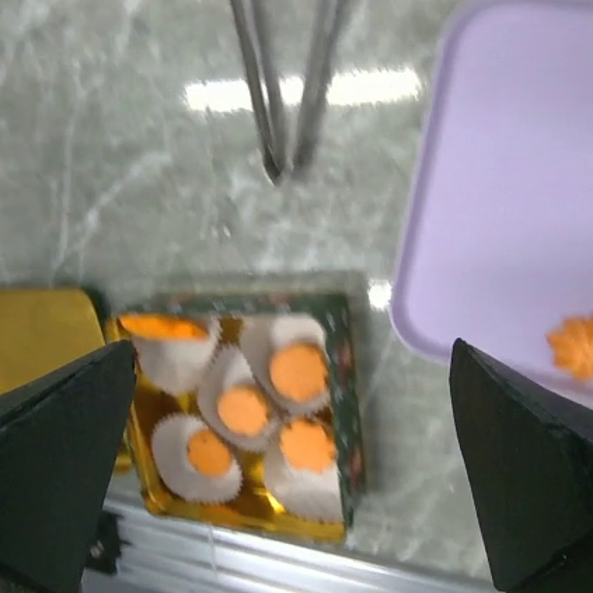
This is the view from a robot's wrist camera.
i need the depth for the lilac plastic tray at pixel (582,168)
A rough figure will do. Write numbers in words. Thirty-one centimetres
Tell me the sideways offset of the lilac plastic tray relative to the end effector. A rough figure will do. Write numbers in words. Sixteen centimetres right
